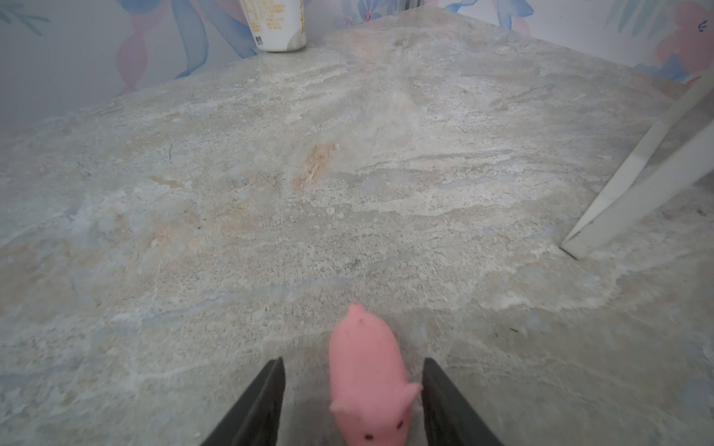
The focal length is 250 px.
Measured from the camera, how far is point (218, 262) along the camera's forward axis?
0.144 m

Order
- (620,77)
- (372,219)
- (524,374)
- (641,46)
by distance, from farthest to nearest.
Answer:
(641,46), (620,77), (372,219), (524,374)

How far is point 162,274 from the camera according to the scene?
0.458 feet

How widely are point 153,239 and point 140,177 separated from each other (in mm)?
62

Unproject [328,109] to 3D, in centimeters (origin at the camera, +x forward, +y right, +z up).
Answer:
(24.0, -2.2, 10.5)

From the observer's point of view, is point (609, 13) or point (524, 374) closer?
point (524, 374)

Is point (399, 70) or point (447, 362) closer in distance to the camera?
point (447, 362)

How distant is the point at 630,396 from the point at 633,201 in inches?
3.18

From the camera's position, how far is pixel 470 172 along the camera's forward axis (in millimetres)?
191

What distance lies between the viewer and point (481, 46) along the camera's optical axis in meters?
0.334

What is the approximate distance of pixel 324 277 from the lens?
140 millimetres

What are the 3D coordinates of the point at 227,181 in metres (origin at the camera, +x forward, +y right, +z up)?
(0.183, -0.091, 0.031)

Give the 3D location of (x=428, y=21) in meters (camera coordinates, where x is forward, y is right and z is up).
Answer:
(0.387, 0.119, 0.299)

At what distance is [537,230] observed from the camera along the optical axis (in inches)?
6.31

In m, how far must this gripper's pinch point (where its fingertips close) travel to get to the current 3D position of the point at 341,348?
0.008

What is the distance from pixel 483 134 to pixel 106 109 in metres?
0.349

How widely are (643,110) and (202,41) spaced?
1.615 ft

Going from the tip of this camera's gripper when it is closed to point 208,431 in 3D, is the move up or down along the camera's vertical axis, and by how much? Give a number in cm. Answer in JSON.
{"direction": "down", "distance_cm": 2.7}

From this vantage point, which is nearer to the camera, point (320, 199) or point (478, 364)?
point (478, 364)

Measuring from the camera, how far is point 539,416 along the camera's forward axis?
0.343ft

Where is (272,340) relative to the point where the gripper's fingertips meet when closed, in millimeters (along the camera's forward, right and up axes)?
(25, -38, -1)

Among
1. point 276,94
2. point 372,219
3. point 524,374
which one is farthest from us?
point 276,94

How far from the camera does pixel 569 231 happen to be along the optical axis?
6.29 inches

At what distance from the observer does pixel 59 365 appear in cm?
11.3

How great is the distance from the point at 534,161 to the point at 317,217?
0.179 m

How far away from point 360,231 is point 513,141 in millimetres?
162

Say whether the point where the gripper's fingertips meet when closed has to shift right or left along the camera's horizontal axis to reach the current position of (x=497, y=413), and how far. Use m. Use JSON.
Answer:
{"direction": "right", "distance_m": 0.061}
